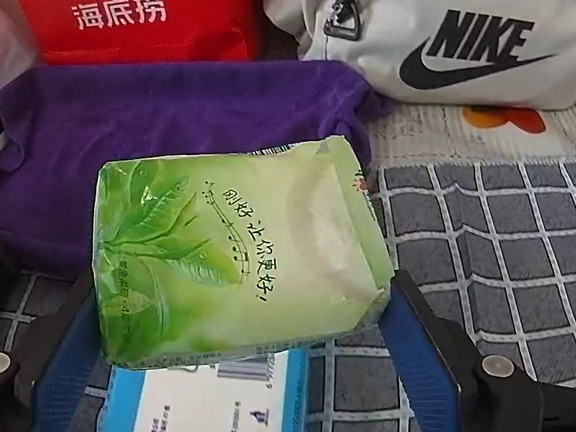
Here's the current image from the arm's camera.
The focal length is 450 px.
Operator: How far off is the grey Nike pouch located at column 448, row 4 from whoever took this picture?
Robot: 31.2 centimeters.
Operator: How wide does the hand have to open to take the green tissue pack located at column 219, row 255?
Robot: 7.2 centimeters.
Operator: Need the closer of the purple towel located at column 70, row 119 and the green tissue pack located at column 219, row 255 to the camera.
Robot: The green tissue pack.
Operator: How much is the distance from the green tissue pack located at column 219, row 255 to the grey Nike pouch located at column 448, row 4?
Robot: 30.2 centimeters.
